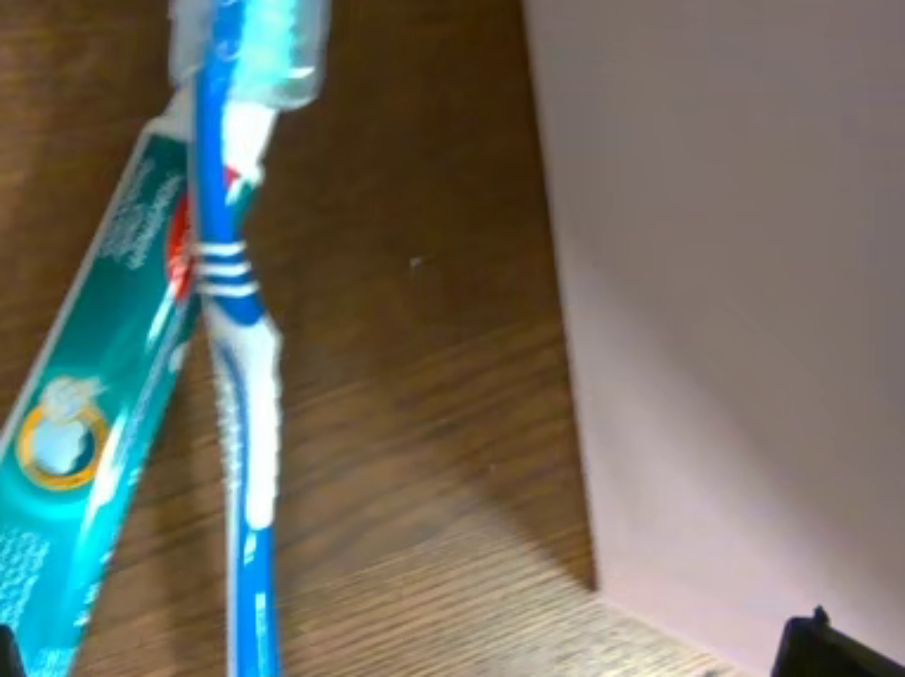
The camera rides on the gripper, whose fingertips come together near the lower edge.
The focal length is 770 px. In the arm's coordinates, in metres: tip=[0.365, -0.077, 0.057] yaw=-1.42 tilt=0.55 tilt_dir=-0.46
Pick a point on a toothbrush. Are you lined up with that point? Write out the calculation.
Toothbrush: at (249, 439)
Where the gripper would land: (286, 547)
Offset right in the image: about -0.011 m
Offset up in the image: about 0.024 m
Image right, in the arm's axes = (cos(yaw), sin(yaw)) = (cos(-1.42), sin(-1.42)) = (0.150, -0.989)
Image up, in the arm's axes = (-sin(yaw), cos(yaw)) = (0.989, 0.150)
Move = offset right * image right + offset up * image up = -0.011 * (0.150, -0.989) + 0.024 * (0.989, 0.150) = (0.022, 0.014) m
New position = tip + move = (0.365, -0.077) + (0.022, 0.014) = (0.387, -0.063) m
Distance to move = sqrt(0.022^2 + 0.014^2) = 0.026 m
Lined up (within 0.02 m)? 0.026 >= 0.02, so no
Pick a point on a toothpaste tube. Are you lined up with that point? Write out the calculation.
Toothpaste tube: at (74, 486)
Where the gripper would land: (286, 547)
Offset right in the image: about -0.040 m
Offset up in the image: about 0.016 m
Image right, in the arm's axes = (cos(yaw), sin(yaw)) = (cos(-1.42), sin(-1.42)) = (0.150, -0.989)
Image up, in the arm's axes = (-sin(yaw), cos(yaw)) = (0.989, 0.150)
Move = offset right * image right + offset up * image up = -0.040 * (0.150, -0.989) + 0.016 * (0.989, 0.150) = (0.010, 0.042) m
New position = tip + move = (0.365, -0.077) + (0.010, 0.042) = (0.375, -0.035) m
Distance to move = sqrt(0.010^2 + 0.042^2) = 0.043 m
Lined up (within 0.02 m)? 0.043 >= 0.02, so no
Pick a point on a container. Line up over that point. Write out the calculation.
Container: at (759, 297)
Where the gripper would land: (286, 547)
Offset right in the image: about 0.067 m
Offset up in the image: about 0.049 m
Image right, in the arm's axes = (cos(yaw), sin(yaw)) = (cos(-1.42), sin(-1.42)) = (0.150, -0.989)
Image up, in the arm's axes = (-sin(yaw), cos(yaw)) = (0.989, 0.150)
Move = offset right * image right + offset up * image up = 0.067 * (0.150, -0.989) + 0.049 * (0.989, 0.150) = (0.059, -0.059) m
New position = tip + move = (0.365, -0.077) + (0.059, -0.059) = (0.424, -0.136) m
Distance to move = sqrt(0.059^2 + (-0.059)^2) = 0.083 m
Already lined up (within 0.02 m)? 0.083 >= 0.02, so no
